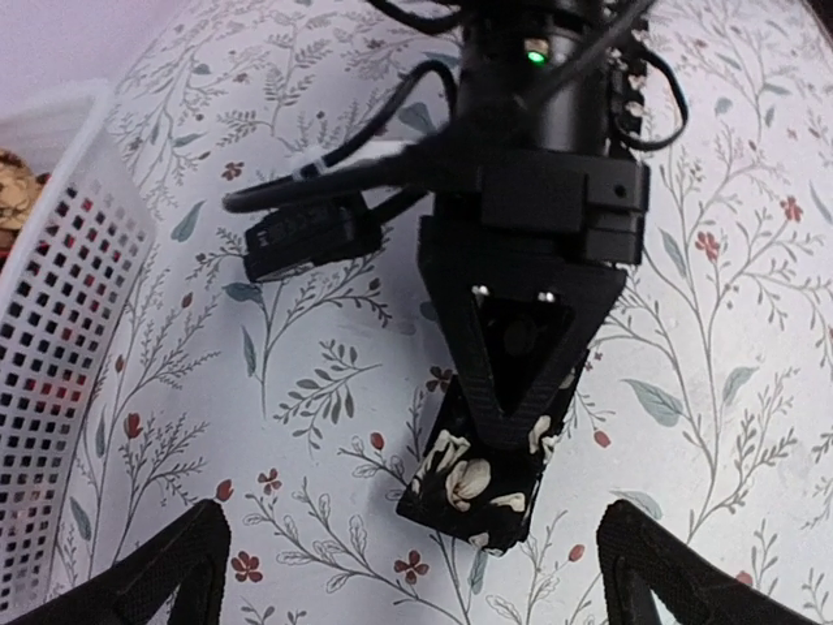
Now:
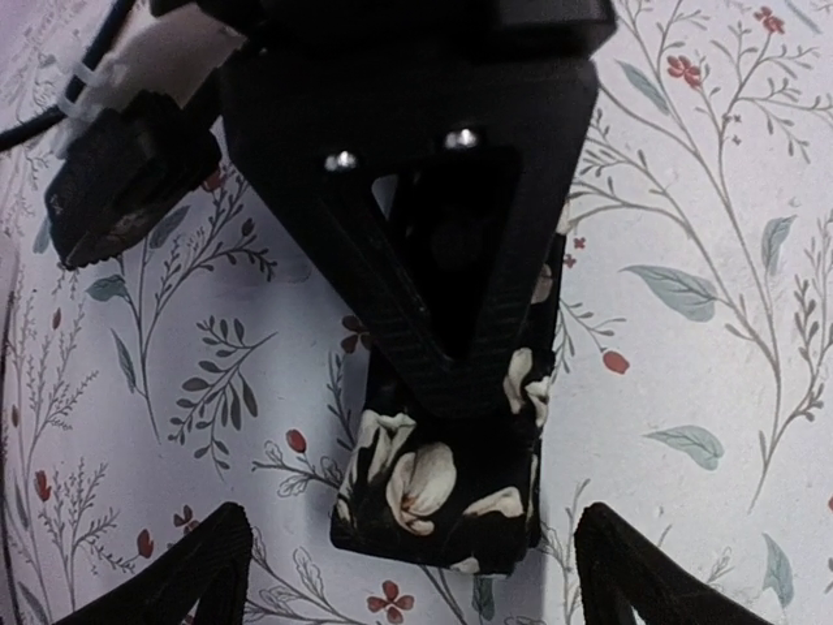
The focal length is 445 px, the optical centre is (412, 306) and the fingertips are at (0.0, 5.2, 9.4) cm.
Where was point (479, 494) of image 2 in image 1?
[501, 493]
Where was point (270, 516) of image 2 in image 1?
[341, 488]
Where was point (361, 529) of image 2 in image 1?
[423, 500]
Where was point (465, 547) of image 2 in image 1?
[484, 525]
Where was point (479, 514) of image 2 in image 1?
[498, 505]
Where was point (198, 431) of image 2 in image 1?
[301, 417]
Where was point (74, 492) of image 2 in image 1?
[167, 438]
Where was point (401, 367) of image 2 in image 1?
[473, 409]
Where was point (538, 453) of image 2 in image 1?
[539, 480]
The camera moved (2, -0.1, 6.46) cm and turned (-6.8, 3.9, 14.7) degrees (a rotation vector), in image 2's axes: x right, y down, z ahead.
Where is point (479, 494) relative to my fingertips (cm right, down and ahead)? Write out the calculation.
In image 1: (501, 493)
Lens distortion: small
Corrected for the turn = (501, 493) rotated by (6.8, -3.9, -14.7) degrees = (503, 409)
Shift in y = 409 - 494 = -85 px
Pixels from centre = 409 - 306 = 103 px
Depth = (focal length · move down - pixels from centre · move ahead) / shift = (445 · (-0.1) - 103 · 6.46) / (-85) = (-44.5 - 665.38) / (-85) = -709.88 / (-85) = 8.4 cm
Right of the camera ≈ 1.3 cm
Down from the camera ≈ 3.8 cm
Offset = (right, down, depth) - fingertips = (1.3, 3.8, 8.4) - (0.0, 5.2, 9.4) = (1.3, -1.4, -1.0) cm
Would the fingertips close on that exact spot? maybe
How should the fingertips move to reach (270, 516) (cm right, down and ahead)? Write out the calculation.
In image 1: (341, 488)
Lens distortion: too large to triangulate
Depth by eye ≈ 12.5 cm
Right of the camera ≈ -4.5 cm
Down from the camera ≈ 6.6 cm
Offset = (right, down, depth) - fingertips = (-4.5, 6.6, 12.5) - (0.0, 5.2, 9.4) = (-4.5, 1.4, 3.1) cm
Would the fingertips close on that exact spot? no
